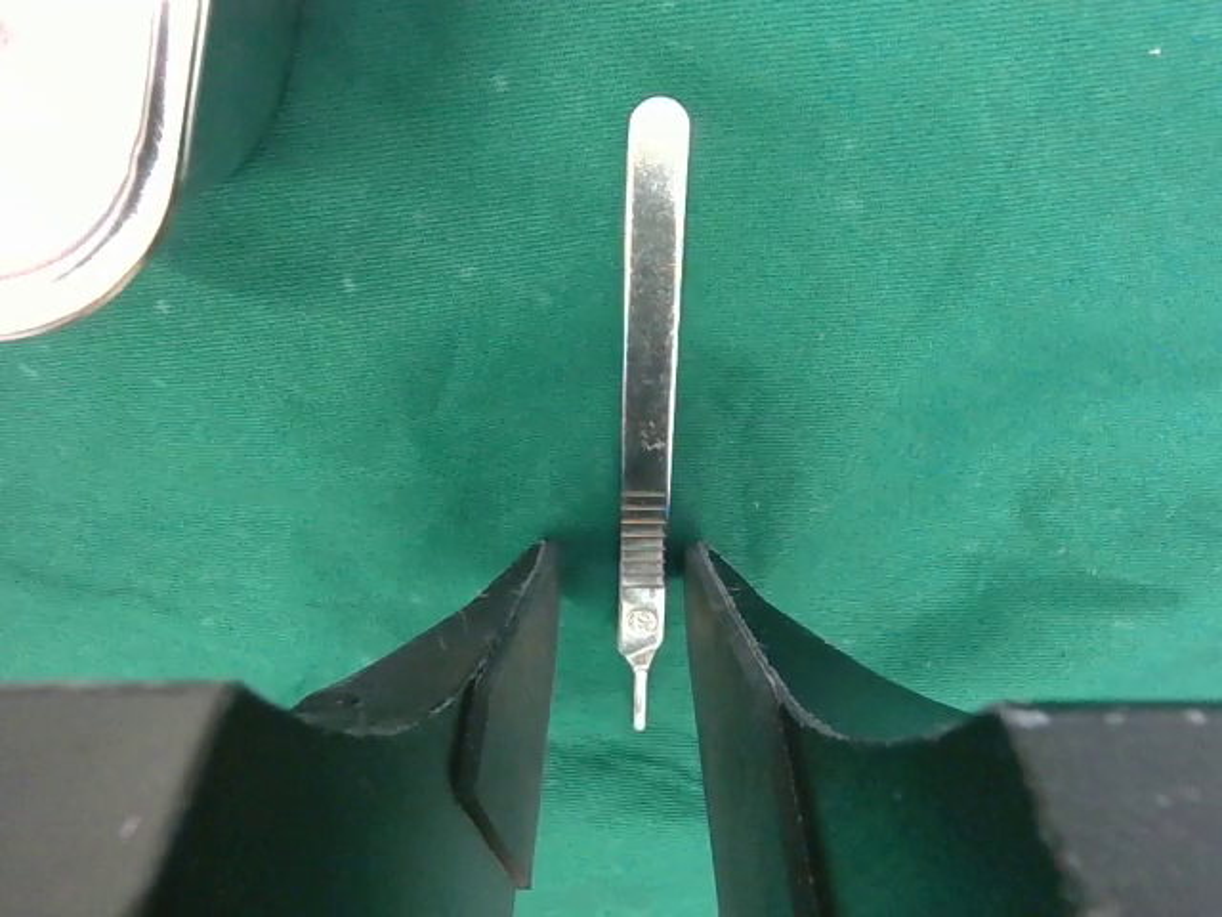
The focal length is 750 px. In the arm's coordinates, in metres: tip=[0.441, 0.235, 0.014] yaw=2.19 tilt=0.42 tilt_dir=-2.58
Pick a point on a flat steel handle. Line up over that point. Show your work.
Flat steel handle: at (650, 363)
Where the gripper would land: (619, 560)
Error right in the picture ≈ 0.005 m
Error up in the picture ≈ 0.042 m
Picture right, in the arm's axes = (cos(yaw), sin(yaw)) = (cos(2.19), sin(2.19)) = (-0.580, 0.814)
Picture up, in the arm's axes = (-sin(yaw), cos(yaw)) = (-0.814, -0.580)
Move = error right · picture right + error up · picture up = 0.005 · (-0.580, 0.814) + 0.042 · (-0.814, -0.580) = (-0.037, -0.020) m
Goal = tip + move = (0.441, 0.235) + (-0.037, -0.020) = (0.404, 0.215) m
Length of the move = √((-0.037)² + (-0.020)²) = 0.042 m
Already lined up (within 0.02 m)? 0.042 ≥ 0.02, so no
